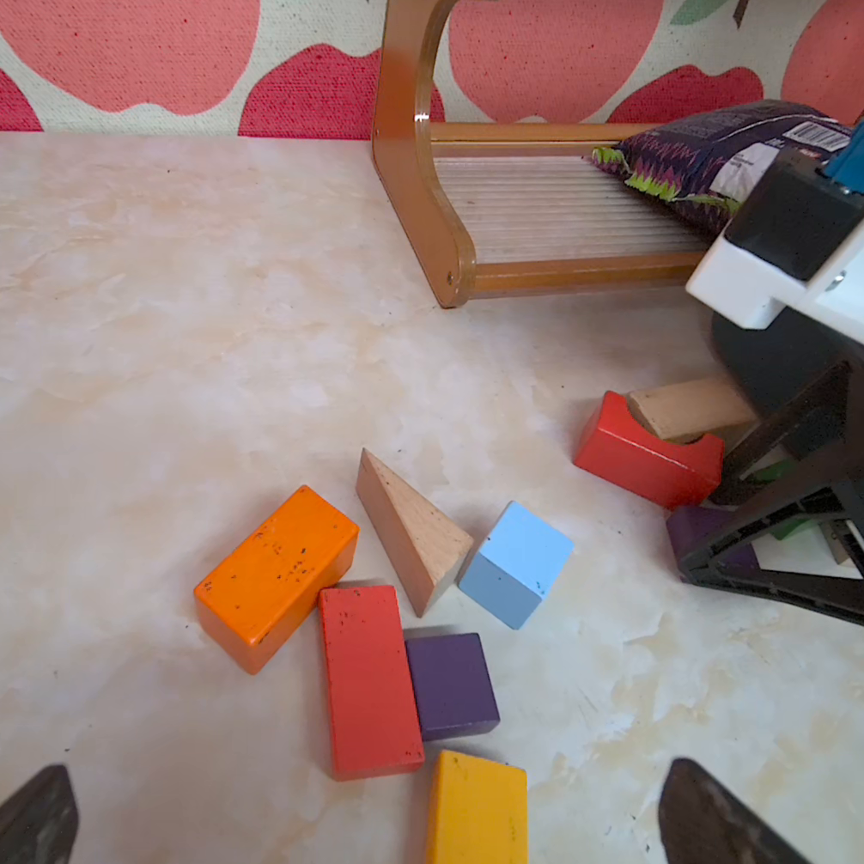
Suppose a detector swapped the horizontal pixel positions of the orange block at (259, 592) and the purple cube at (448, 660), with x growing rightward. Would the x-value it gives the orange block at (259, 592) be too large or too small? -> too large
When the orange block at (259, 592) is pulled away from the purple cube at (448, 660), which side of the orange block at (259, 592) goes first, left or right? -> left
